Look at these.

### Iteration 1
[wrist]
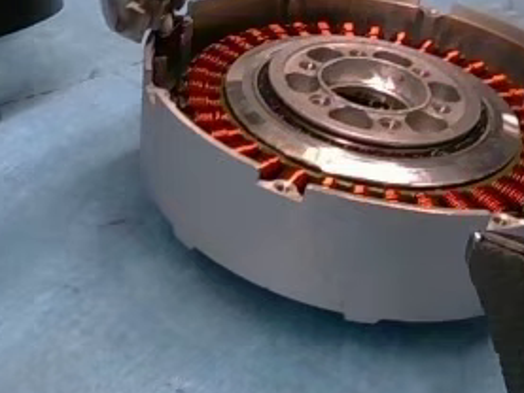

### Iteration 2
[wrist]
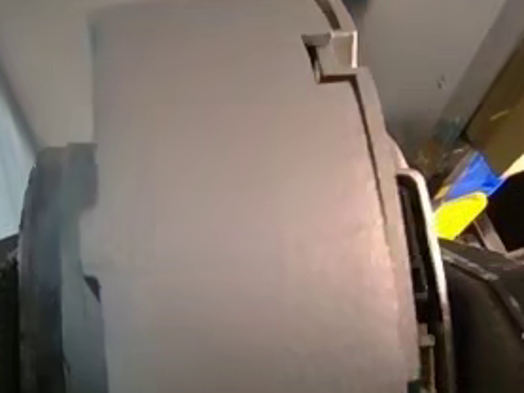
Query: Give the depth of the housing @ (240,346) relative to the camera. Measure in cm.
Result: Roughly 7.0 centimeters from the viewpoint.
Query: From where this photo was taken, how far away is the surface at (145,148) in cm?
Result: Close to 7.7 centimeters.
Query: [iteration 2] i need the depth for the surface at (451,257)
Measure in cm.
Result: That's 9.1 centimeters.
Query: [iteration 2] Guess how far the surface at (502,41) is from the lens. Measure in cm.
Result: 64.4 centimeters or so.
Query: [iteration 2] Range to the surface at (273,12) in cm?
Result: 9.2 centimeters, roughly.
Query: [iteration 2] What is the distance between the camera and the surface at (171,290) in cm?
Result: Estimated at 7.1 centimeters.
